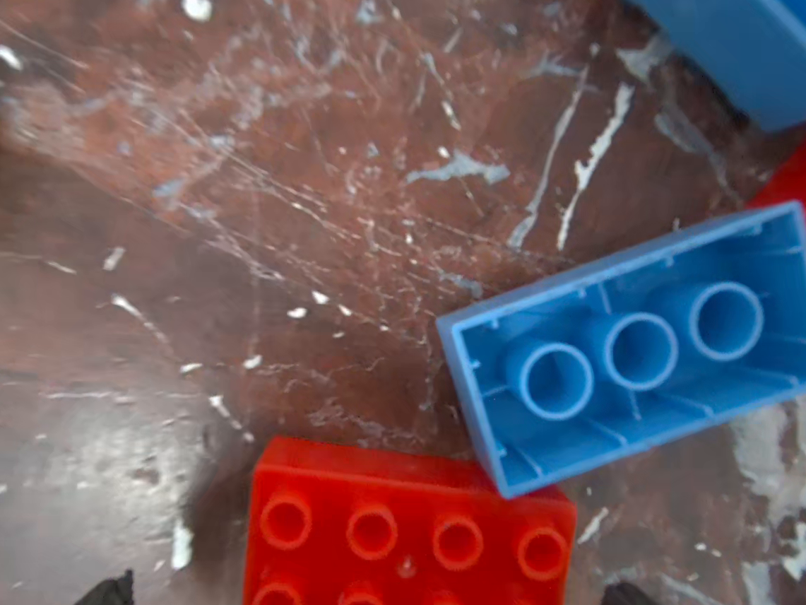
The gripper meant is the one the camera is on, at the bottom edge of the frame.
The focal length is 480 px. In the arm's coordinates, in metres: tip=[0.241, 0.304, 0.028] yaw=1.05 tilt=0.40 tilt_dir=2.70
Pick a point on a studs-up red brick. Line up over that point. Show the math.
Studs-up red brick: pixel (407, 548)
Spot straight below the gripper: (353, 604)
Offset right in the image ≈ 0.011 m
Offset up in the image ≈ 0.011 m
Image right, in the arm's axes = (cos(yaw), sin(yaw)) = (cos(1.05), sin(1.05)) = (0.498, 0.867)
Image up, in the arm's axes = (-sin(yaw), cos(yaw)) = (-0.867, 0.498)
Move = offset right × image right + offset up × image up = 0.011 × (0.498, 0.867) + 0.011 × (-0.867, 0.498) = (-0.004, 0.015) m
Target = tip + move = (0.241, 0.304) + (-0.004, 0.015) = (0.237, 0.319) m
Length of the move = √((-0.004)² + 0.015²) = 0.016 m
Lined up before moving (within 0.02 m)? 0.016 < 0.02, so yes
